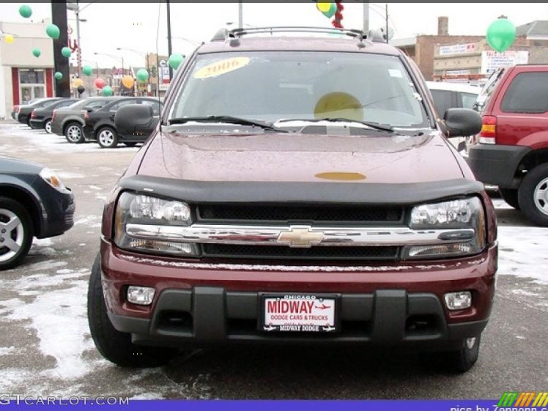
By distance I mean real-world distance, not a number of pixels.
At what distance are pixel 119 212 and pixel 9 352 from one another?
1.43m

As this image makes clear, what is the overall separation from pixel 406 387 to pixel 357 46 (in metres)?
2.36

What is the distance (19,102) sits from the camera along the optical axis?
2114 inches

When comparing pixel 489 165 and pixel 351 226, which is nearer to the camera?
pixel 351 226

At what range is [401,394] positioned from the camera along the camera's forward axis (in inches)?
132

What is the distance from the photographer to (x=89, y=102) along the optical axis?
2212 centimetres

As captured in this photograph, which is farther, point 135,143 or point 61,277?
point 135,143

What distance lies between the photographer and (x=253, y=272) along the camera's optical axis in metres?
2.85

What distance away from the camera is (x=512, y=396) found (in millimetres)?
3291

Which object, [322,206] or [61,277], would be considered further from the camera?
[61,277]

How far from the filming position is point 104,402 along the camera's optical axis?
3.20 metres

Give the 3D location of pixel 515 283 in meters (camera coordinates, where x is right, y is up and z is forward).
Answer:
(1.98, -0.64, 5.43)

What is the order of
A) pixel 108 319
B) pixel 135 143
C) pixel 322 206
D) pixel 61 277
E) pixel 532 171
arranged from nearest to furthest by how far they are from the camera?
pixel 322 206
pixel 108 319
pixel 61 277
pixel 532 171
pixel 135 143

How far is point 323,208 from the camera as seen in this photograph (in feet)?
9.54

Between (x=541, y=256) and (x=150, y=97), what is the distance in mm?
16776

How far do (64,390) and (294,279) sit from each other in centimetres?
140

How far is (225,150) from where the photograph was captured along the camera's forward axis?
3364 mm

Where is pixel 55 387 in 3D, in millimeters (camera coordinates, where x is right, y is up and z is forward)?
(-1115, -927, 3405)

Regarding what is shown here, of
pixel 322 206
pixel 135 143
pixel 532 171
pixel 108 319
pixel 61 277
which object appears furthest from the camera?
pixel 135 143

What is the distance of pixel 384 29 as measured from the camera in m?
14.9

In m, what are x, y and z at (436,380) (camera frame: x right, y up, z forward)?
(0.86, -0.93, 3.52)

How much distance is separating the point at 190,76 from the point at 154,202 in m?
1.59

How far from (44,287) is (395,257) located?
3.34 meters
